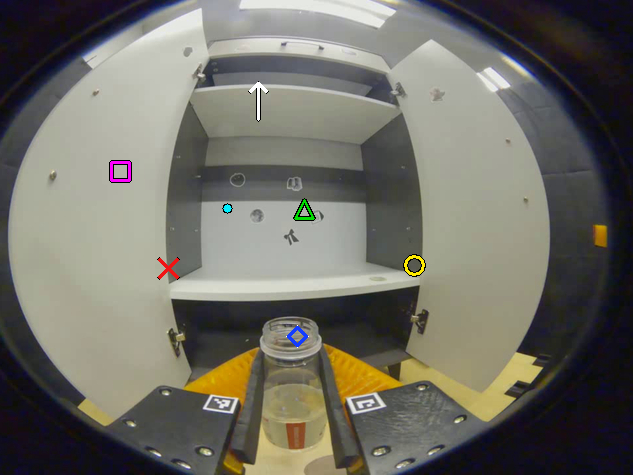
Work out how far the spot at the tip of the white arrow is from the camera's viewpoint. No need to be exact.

478 millimetres.

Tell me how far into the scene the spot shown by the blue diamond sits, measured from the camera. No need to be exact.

116 millimetres.

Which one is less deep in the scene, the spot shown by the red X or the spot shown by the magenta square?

The spot shown by the magenta square.

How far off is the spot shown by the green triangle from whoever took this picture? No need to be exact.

640 millimetres.

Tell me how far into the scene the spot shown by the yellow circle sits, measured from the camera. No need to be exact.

454 millimetres.

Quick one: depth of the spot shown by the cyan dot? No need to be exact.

576 millimetres.

